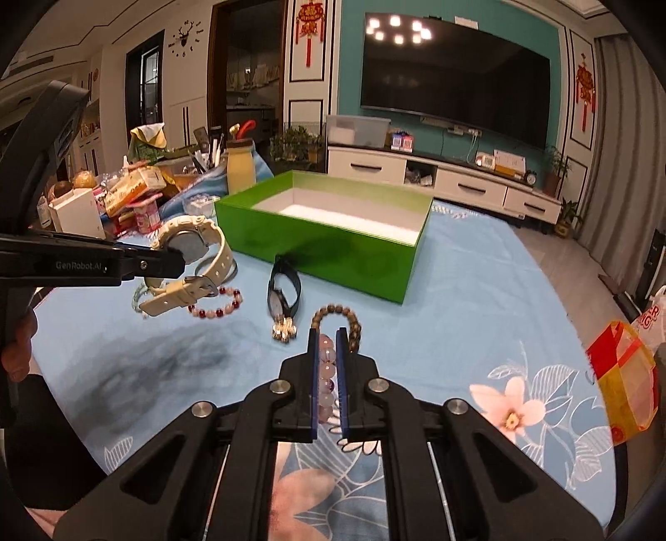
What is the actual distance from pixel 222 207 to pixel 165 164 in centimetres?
42.7

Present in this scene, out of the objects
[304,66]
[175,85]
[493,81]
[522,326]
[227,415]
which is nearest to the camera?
[227,415]

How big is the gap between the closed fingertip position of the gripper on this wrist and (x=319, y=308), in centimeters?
13.9

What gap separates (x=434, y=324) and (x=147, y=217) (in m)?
0.510

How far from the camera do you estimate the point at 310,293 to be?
0.289m

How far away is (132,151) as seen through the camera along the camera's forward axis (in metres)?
0.508

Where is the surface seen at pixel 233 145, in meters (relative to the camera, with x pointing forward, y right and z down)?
(0.493, -0.211, -0.277)

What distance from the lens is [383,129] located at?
65.19 inches

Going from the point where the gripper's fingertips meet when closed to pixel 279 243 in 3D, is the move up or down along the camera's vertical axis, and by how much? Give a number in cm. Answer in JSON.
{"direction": "up", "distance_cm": 7.0}

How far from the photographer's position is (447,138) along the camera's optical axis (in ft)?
5.875

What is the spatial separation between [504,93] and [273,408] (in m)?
2.460

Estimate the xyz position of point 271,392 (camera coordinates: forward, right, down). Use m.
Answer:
(0.069, -0.017, 0.036)

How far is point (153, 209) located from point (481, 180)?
2.012 meters

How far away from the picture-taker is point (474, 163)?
5.732 ft

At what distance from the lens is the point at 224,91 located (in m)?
2.180

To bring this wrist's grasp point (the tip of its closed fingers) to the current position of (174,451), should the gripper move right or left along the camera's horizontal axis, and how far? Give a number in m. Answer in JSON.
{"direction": "left", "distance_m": 0.040}

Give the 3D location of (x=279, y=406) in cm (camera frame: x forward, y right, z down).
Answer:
(6.7, -1.5, 4.0)

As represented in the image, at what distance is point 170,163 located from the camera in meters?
0.553

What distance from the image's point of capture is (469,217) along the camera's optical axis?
528 millimetres

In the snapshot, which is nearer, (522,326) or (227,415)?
(227,415)

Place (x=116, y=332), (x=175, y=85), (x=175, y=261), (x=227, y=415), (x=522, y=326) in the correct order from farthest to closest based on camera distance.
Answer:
1. (x=175, y=85)
2. (x=522, y=326)
3. (x=116, y=332)
4. (x=175, y=261)
5. (x=227, y=415)

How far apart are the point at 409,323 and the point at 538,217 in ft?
7.210

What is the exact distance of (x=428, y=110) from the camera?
5.467 ft

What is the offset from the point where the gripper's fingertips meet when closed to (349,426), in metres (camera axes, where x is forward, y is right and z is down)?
(-0.070, 0.004, 0.005)

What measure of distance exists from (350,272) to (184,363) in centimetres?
19.7

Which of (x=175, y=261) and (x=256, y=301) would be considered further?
(x=256, y=301)

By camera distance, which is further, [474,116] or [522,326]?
[474,116]
